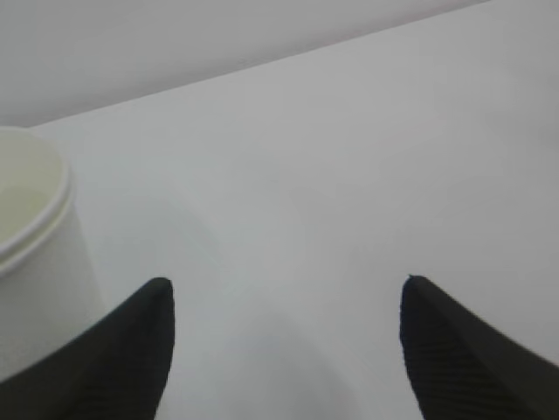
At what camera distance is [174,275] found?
201 mm

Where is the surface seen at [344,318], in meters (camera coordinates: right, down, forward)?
(0.027, 0.051, 0.180)

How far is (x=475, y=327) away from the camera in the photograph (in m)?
0.09

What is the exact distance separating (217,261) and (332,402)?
0.08 meters

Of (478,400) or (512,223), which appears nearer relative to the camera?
(478,400)

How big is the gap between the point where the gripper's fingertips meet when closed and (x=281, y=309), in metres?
0.07

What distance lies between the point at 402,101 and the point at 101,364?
310 millimetres

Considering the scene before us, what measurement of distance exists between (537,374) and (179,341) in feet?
0.44

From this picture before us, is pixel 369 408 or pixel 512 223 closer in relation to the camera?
pixel 369 408

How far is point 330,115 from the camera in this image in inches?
12.77

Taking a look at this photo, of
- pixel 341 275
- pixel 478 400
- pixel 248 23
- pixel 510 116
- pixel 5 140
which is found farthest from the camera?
pixel 248 23

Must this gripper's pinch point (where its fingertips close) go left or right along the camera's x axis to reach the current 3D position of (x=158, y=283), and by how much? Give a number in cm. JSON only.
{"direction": "left", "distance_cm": 3.5}

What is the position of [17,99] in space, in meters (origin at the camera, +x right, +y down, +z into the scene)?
(-0.197, -0.073, 0.327)

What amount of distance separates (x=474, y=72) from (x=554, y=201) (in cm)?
18.5

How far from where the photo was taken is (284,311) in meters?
0.18

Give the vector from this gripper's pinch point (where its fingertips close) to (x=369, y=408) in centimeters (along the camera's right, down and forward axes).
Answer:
(2.9, 3.8, 3.1)

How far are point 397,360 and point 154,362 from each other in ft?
0.33

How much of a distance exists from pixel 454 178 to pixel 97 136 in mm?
241

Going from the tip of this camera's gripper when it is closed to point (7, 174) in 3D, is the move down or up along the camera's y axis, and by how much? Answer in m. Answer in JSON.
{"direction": "up", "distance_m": 0.042}

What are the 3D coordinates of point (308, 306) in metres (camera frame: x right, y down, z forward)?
(0.013, 0.048, 0.185)

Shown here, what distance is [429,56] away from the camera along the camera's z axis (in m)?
0.41

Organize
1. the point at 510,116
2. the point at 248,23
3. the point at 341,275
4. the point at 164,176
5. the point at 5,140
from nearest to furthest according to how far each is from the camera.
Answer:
the point at 5,140, the point at 341,275, the point at 164,176, the point at 510,116, the point at 248,23

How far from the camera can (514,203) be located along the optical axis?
237mm

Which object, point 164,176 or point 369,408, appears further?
point 164,176

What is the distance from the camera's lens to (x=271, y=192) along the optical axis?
250 mm

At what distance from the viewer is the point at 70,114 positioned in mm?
354

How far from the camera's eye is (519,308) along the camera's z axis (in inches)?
7.16
